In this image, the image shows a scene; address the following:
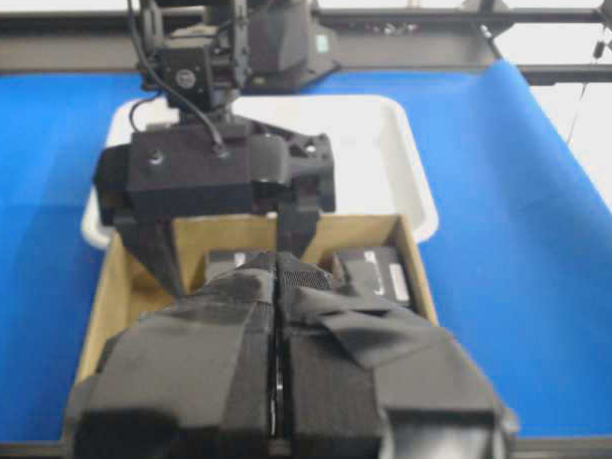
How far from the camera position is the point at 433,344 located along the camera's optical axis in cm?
6.7

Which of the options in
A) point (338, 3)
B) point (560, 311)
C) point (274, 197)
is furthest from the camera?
point (338, 3)

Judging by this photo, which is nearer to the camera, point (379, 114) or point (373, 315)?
point (373, 315)

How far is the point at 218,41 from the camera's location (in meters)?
0.347

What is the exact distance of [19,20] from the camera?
80.2cm

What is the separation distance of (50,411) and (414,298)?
0.246 metres

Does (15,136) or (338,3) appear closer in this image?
(15,136)

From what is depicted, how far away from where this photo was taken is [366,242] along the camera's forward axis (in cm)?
47.8

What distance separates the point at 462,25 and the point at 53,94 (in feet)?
1.703

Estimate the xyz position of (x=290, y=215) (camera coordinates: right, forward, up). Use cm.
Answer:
(-0.9, 36.4, 0.8)

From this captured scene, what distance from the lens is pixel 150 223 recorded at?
13.56 inches

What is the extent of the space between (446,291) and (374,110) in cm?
21.4

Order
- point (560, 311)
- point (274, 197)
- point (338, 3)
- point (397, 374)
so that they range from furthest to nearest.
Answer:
point (338, 3), point (560, 311), point (274, 197), point (397, 374)

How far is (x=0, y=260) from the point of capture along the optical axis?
0.497 m

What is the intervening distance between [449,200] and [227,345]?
52.7cm

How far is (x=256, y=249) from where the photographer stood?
473 mm

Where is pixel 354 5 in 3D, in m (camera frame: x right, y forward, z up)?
(0.066, 0.859, 0.301)

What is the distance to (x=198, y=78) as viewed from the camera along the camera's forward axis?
33.9cm

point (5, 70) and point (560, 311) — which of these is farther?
point (5, 70)

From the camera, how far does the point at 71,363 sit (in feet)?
1.413

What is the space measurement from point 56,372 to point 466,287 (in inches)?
11.96

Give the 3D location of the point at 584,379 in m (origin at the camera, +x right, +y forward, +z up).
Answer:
(0.189, 0.439, -0.102)

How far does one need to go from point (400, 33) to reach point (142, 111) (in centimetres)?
37.2
